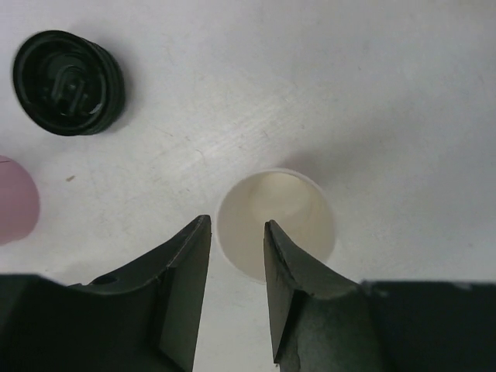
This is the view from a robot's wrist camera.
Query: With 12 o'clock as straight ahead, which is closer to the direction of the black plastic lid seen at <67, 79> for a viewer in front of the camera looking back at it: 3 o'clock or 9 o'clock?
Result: 3 o'clock
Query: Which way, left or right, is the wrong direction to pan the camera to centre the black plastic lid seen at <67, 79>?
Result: right
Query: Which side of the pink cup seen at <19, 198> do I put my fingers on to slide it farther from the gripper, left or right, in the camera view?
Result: right
